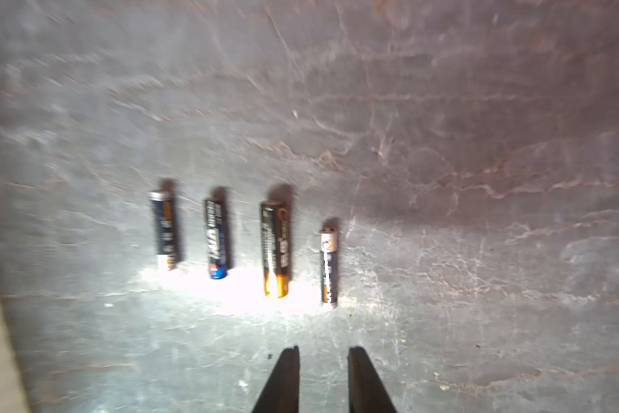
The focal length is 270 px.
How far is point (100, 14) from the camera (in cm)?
13.1
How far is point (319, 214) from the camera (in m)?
0.15
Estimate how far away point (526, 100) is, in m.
0.13
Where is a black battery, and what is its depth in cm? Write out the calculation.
Location: (162, 198)
Endpoints: (160, 189), (171, 269)
Size in pixels = sqrt((171 - 160)**2 + (269 - 189)**2) = 81 px
Real size ~ 4.2 cm
Depth = focal length * real size / size in pixels = 270 * 4.2 / 81 = 14.0 cm
